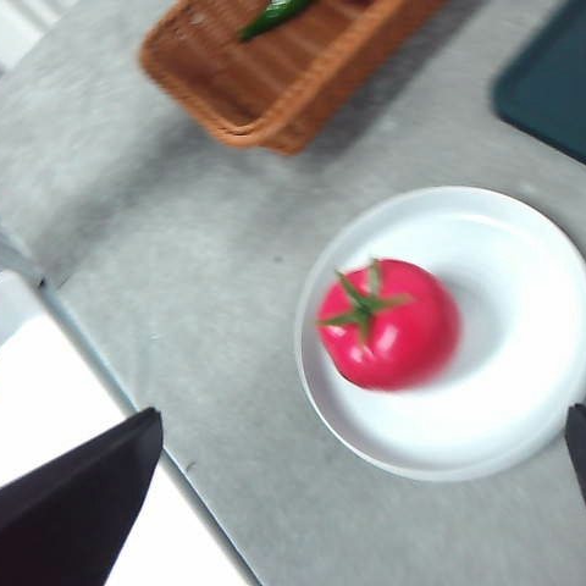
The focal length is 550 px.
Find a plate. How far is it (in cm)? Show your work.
Location: (520, 283)
Edge pixels: (448, 187), (448, 480)
Size in pixels = 480 - 187 = 293 px
Real size ≈ 18.5 cm
Depth = focal length * real size / size in pixels = 550 * 18.5 / 293 = 34.7 cm
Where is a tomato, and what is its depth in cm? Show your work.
Location: (387, 324)
Edge pixels: (326, 348), (454, 300)
Size in pixels = sqrt((454 - 326)^2 + (348 - 300)^2) = 137 px
Real size ≈ 7.8 cm
Depth = focal length * real size / size in pixels = 550 * 7.8 / 137 = 31.3 cm
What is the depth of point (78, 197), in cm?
52.1
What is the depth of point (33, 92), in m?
0.618
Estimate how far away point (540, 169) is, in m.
0.369
